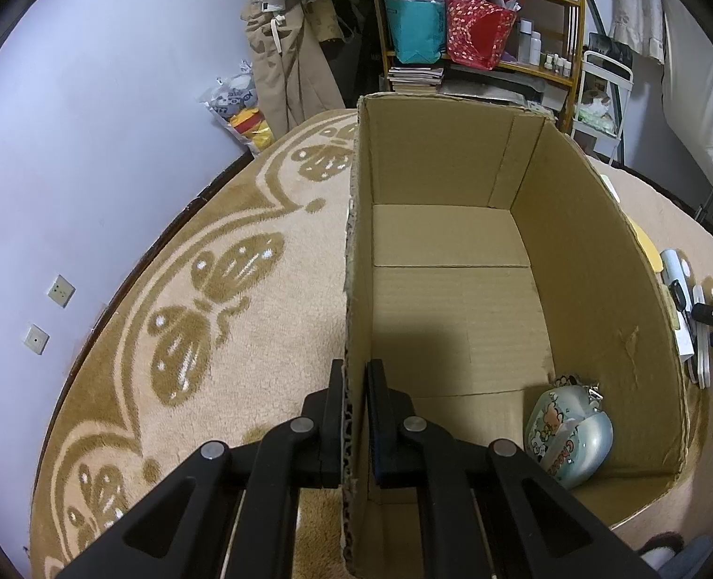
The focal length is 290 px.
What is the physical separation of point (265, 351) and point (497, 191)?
236 millimetres

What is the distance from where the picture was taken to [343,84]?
0.931 meters

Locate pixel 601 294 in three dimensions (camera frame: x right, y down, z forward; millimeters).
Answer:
(141, 2, 122)

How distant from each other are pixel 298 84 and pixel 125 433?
3.567 feet

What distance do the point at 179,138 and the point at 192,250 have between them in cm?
85.7

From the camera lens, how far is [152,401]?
19.8 centimetres

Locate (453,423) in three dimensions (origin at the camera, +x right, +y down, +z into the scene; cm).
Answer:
(6.0, 8.2, 15.7)

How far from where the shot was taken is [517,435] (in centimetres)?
14.5

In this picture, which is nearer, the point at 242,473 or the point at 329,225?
the point at 242,473

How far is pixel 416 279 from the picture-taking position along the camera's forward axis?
0.211 metres

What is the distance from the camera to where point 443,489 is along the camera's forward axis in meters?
0.052

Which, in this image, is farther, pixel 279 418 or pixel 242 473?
pixel 279 418

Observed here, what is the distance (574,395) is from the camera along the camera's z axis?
113 mm

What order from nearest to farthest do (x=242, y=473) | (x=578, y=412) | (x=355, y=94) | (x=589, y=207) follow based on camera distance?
(x=242, y=473)
(x=578, y=412)
(x=589, y=207)
(x=355, y=94)

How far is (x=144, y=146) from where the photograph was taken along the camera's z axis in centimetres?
70.7

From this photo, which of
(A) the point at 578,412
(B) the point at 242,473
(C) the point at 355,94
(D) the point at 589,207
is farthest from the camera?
(C) the point at 355,94

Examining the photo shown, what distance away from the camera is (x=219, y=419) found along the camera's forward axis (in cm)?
18.4

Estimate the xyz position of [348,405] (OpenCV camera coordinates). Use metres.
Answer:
(-0.003, 0.034, 0.081)

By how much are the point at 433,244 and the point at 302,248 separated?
0.119 m

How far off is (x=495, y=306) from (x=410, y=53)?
3.109 ft

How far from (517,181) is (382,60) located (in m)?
0.982

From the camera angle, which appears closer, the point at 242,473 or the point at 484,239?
the point at 242,473

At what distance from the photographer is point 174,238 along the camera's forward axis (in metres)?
0.320
